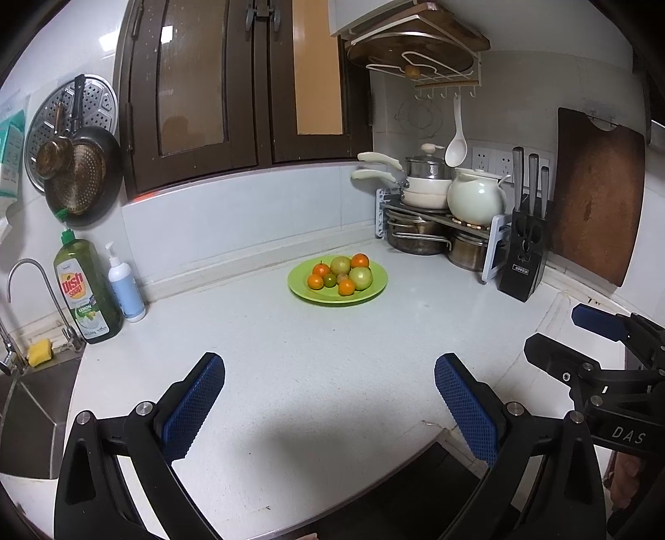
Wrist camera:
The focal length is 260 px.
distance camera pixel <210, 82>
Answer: It's about 46.2 centimeters away.
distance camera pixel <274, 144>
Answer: It's about 61.9 centimeters away.
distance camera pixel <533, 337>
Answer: It's about 11.2 centimeters away.
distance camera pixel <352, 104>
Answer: It's about 67.7 centimeters away.
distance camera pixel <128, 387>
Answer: It's about 29.3 centimeters away.
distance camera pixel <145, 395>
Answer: It's about 28.6 centimeters away.
